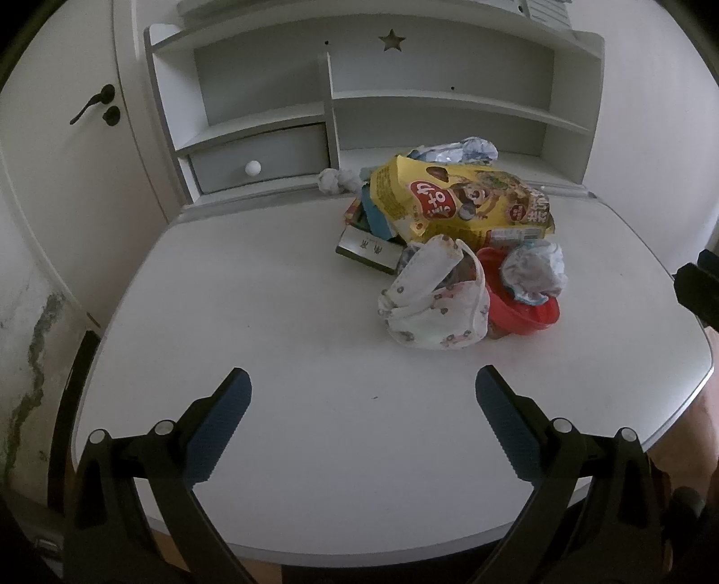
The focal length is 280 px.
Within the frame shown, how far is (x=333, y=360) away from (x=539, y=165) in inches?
23.11

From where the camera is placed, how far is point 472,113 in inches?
17.73

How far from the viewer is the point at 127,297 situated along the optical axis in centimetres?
26.4

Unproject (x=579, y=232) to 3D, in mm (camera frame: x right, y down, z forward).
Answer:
(315, -84, 295)

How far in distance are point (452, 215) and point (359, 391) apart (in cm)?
15.5

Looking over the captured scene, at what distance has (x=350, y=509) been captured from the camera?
0.130 meters

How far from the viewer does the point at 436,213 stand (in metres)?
0.211

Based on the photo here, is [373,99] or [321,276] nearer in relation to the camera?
[321,276]

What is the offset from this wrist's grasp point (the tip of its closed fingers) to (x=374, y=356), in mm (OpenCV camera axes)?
(12, 13, 72)

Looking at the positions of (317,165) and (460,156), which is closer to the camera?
(460,156)

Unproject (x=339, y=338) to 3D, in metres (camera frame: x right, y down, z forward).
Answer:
(-0.014, 0.036, 0.215)

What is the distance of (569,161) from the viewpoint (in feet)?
1.369

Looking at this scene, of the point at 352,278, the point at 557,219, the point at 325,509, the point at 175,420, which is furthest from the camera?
the point at 557,219

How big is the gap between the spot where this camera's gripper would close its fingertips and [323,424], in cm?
7.1

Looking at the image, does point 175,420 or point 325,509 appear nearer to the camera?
point 325,509

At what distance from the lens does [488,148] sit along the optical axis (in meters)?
0.278

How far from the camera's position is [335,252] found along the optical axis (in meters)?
0.283

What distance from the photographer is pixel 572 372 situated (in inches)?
6.80

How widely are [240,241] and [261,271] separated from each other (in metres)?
0.071

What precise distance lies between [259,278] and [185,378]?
0.122m

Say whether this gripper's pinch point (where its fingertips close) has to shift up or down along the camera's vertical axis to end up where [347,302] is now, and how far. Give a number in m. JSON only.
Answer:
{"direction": "up", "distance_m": 0.026}

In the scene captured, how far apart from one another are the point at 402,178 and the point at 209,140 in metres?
0.320

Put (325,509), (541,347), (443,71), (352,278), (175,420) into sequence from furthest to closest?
1. (443,71)
2. (352,278)
3. (541,347)
4. (175,420)
5. (325,509)

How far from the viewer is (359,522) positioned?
0.406 ft

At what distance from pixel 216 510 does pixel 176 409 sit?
89 mm

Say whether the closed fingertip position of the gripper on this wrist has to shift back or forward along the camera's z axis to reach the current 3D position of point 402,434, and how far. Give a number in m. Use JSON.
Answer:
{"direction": "forward", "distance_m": 0.032}

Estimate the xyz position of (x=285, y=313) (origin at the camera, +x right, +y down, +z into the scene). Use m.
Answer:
(-0.063, 0.019, 0.234)
